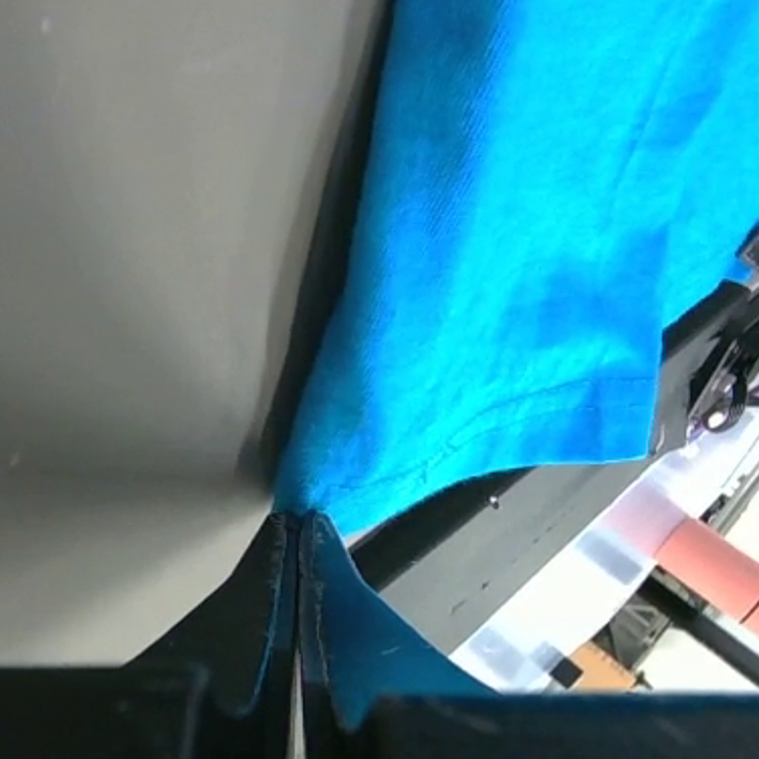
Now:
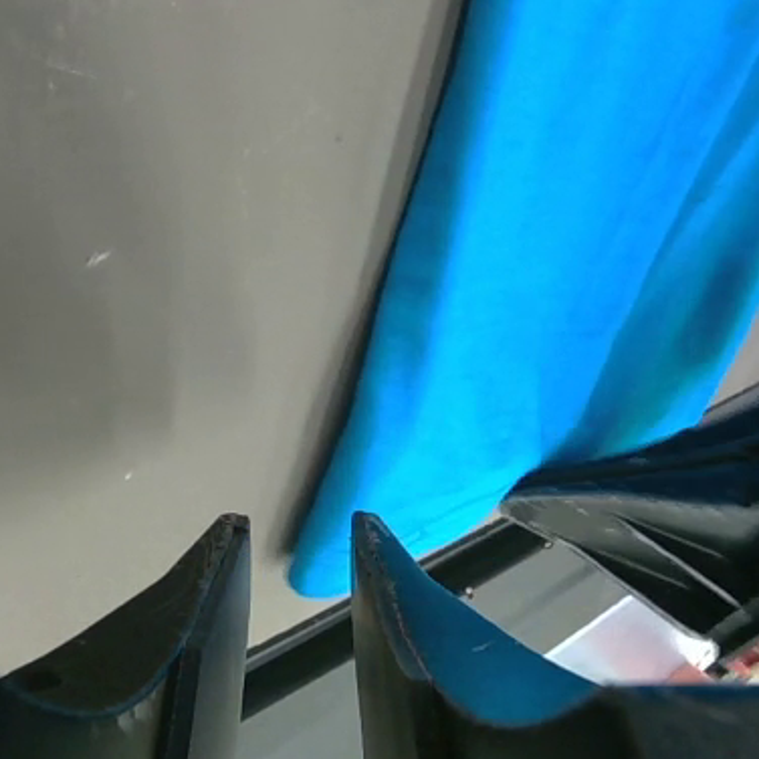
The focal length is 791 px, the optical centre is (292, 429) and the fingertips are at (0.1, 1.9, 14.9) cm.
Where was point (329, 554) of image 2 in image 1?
[327, 492]
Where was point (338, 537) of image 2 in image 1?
[344, 468]
